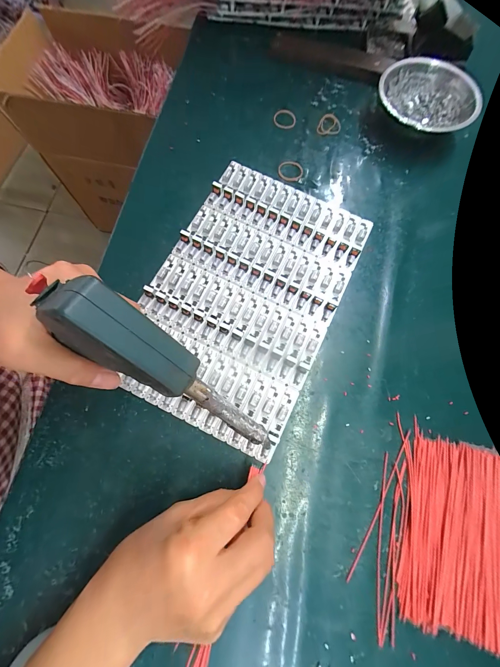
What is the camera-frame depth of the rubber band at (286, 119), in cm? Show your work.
Edges: (272, 119), (296, 119)
Physical size across the view: about 3.2 cm
Apparent size = 296 - 272 = 24 px
Focal length: about 270 px
Distance = focal length * physical size / apparent size = 270 * 3.2 / 24 = 36.0 cm
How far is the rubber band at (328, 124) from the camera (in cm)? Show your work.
Edges: (317, 125), (340, 125)
Physical size across the view: about 3.2 cm
Apparent size = 340 - 317 = 23 px
Distance = focal length * physical size / apparent size = 270 * 3.2 / 23 = 37.6 cm
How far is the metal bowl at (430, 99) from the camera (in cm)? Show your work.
Edges: (378, 94), (482, 94)
Physical size across the view: about 13.7 cm
Apparent size = 482 - 378 = 104 px
Distance = focal length * physical size / apparent size = 270 * 13.7 / 104 = 35.6 cm
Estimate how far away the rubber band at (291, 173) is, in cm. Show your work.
Edges: (277, 171), (303, 171)
Physical size across the view: about 3.3 cm
Apparent size = 303 - 277 = 26 px
Distance = focal length * physical size / apparent size = 270 * 3.3 / 26 = 34.3 cm
